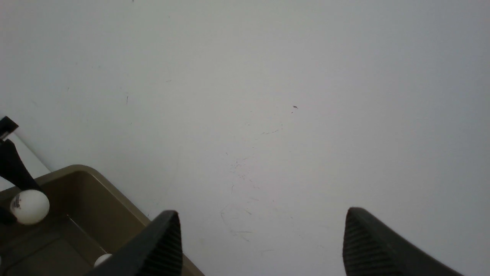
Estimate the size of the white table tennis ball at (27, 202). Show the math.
True span ≈ 4.2 cm
Endpoints: (20, 192), (40, 220)
Apparent span = sqrt((40 - 20)^2 + (220 - 192)^2) = 34 px
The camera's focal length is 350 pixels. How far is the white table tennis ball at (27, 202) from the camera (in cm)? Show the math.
Distance from the camera = focal length * true span / apparent span = 350 * 4.2 / 34 = 43.2 cm
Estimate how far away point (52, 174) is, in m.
0.53
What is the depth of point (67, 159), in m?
0.61
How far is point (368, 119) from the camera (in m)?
0.41
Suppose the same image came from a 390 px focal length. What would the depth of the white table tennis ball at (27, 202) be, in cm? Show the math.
Distance from the camera = focal length * true span / apparent span = 390 * 4.2 / 34 = 48.2 cm
